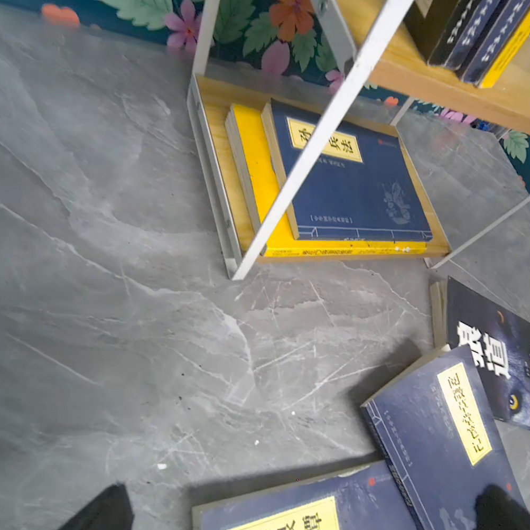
Q1. What left-right shift would put the TCP in line with the navy book at (437, 435)? (Unit: centimeters)
A1. For the navy book at (437, 435): 12.2 centimeters to the right.

Q2. how far from the yellow book at (521, 37) are the gripper tips right now
(Unit: centimeters)
A2. Around 24.5 centimeters to the yellow book at (521, 37).

Q3. What is the forward (approach-axis) distance from the jaw tips to the navy book at (437, 435)? (Unit: centimeters)
A3. 18.6 centimeters or so.

